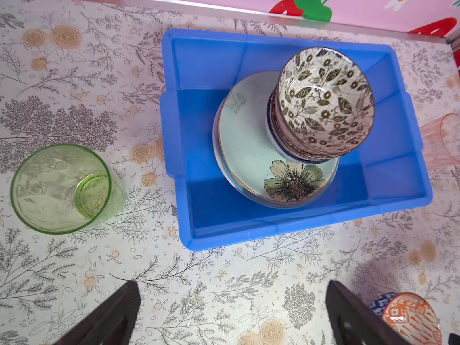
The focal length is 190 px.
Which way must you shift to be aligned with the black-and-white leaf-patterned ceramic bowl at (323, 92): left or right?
right
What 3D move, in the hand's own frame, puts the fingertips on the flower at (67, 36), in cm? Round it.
left 25 centimetres, up 14 centimetres, forward 30 centimetres
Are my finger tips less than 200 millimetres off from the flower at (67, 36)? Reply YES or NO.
NO
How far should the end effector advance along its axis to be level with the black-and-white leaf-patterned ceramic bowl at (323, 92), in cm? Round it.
21 centimetres
